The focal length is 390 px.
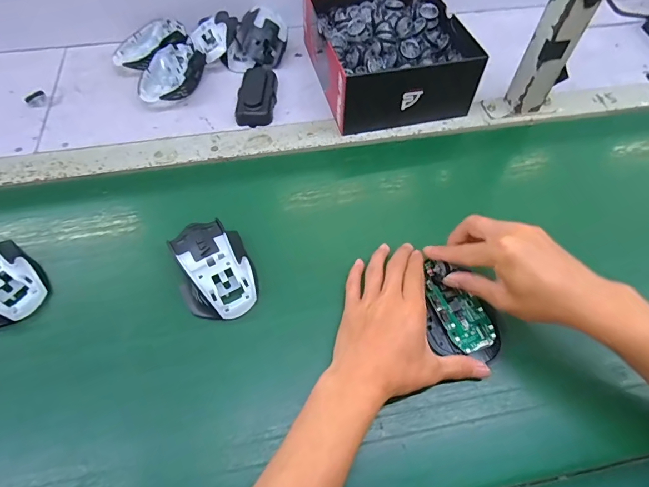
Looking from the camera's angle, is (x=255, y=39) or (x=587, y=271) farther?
(x=255, y=39)

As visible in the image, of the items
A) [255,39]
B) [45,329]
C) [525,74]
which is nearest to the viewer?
[45,329]

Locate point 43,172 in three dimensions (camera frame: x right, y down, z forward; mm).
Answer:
(-349, -88, 486)

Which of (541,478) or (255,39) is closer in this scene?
(541,478)

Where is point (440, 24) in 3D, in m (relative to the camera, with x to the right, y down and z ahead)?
(0.163, -0.308, 0.553)

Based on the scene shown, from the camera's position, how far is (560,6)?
0.443 metres

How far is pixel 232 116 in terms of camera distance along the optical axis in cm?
55.0

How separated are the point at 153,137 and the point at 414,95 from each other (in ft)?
1.137

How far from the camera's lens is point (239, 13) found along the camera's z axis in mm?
642

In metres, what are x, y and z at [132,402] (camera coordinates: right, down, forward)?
(-0.171, 0.141, 0.350)

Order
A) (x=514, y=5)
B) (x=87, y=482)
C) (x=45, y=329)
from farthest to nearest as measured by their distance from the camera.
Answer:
(x=514, y=5)
(x=45, y=329)
(x=87, y=482)

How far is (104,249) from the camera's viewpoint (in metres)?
0.425

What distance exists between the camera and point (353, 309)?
36.7 centimetres

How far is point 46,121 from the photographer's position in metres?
0.540

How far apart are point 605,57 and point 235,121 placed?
2.010 ft

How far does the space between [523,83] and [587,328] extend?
0.358m

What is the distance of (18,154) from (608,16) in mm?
920

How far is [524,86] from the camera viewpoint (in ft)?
1.714

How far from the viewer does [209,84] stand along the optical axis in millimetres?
583

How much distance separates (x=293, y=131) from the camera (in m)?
0.535

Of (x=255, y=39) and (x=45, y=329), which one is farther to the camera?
(x=255, y=39)

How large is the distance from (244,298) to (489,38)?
25.32 inches

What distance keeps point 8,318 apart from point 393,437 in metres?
0.373
